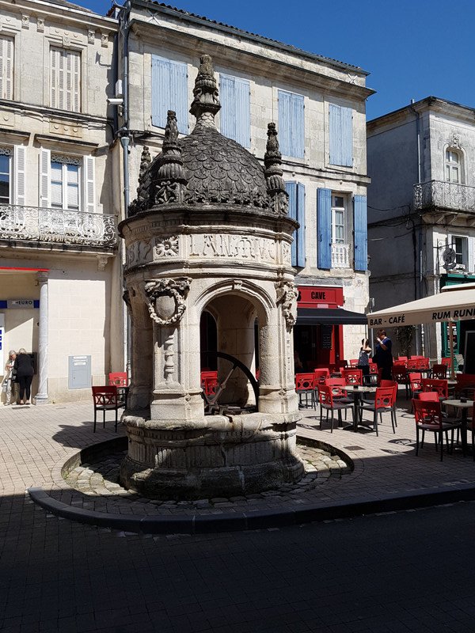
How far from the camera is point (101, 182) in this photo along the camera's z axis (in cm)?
1659

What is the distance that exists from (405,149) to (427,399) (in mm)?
17584

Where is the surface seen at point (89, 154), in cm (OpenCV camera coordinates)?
(-452, -495, 1644)

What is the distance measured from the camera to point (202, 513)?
575 cm

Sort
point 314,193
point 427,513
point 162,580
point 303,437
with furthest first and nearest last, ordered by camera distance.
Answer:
point 314,193, point 303,437, point 427,513, point 162,580

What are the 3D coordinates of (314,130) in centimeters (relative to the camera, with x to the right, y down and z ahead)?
(282, -677, 1959)

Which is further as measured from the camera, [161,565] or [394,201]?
[394,201]

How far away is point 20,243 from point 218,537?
11.9m

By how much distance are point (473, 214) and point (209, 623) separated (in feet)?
76.8

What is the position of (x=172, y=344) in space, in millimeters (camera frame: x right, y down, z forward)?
(-820, 357, 6824)

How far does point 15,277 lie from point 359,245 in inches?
474

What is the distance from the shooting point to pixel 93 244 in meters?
15.8

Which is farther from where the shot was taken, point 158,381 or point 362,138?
point 362,138

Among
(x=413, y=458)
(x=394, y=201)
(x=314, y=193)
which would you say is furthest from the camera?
(x=394, y=201)

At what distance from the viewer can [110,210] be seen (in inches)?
651

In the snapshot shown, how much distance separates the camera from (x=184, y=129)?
16.9 m

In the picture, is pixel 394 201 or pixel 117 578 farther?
pixel 394 201

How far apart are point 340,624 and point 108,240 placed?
13930 millimetres

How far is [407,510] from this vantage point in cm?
601

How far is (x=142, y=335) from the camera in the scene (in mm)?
7941

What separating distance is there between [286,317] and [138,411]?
249cm

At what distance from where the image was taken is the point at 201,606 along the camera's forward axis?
12.9 ft

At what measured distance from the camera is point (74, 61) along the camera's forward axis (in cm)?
1642
